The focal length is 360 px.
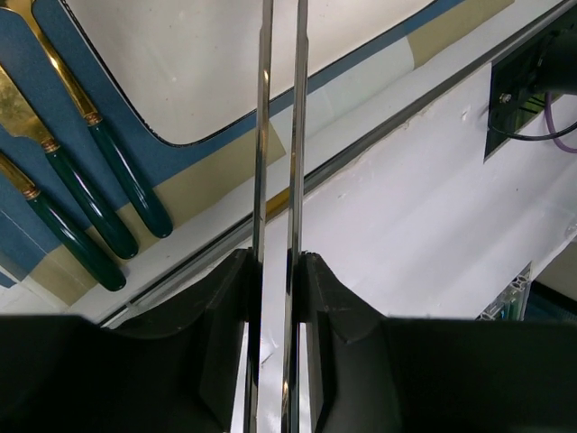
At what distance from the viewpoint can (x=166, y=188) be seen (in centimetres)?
23.0

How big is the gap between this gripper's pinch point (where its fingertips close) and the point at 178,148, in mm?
113

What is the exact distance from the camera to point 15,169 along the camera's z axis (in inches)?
7.03

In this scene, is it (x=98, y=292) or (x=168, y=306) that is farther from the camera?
(x=98, y=292)

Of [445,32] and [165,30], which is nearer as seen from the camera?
[165,30]

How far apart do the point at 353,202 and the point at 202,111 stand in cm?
18.1

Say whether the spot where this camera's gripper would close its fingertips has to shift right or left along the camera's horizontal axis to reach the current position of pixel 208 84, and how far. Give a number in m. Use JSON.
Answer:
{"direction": "left", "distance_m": 0.040}

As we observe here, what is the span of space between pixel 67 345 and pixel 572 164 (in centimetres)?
80.6

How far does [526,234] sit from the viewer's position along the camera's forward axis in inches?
25.58

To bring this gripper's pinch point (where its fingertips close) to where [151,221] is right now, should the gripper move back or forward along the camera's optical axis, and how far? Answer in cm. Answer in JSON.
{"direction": "forward", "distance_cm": 7.8}

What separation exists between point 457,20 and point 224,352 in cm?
34.2

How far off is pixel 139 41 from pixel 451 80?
29.7 cm

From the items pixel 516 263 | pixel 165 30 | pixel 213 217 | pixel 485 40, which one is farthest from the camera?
pixel 516 263

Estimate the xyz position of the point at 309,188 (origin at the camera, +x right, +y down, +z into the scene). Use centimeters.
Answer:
(1.8, -2.7, 30.0)

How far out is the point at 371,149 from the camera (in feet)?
1.050

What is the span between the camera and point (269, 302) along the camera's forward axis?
330mm

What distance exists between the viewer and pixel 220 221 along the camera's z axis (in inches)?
10.49

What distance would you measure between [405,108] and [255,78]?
0.170m

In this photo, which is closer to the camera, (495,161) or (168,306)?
(168,306)

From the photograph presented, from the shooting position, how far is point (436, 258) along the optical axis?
485 mm

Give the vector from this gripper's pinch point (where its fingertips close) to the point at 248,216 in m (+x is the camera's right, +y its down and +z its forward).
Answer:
(-0.026, -0.020, 0.130)

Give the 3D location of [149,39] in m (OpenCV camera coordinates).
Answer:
(-0.070, -0.090, 0.176)

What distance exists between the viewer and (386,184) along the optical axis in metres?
0.352

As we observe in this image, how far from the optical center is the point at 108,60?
0.162m

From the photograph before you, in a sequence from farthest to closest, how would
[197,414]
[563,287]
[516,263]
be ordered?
[563,287] → [516,263] → [197,414]

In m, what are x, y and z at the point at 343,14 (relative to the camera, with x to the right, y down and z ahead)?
(0.036, -0.137, 0.234)

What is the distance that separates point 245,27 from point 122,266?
172mm
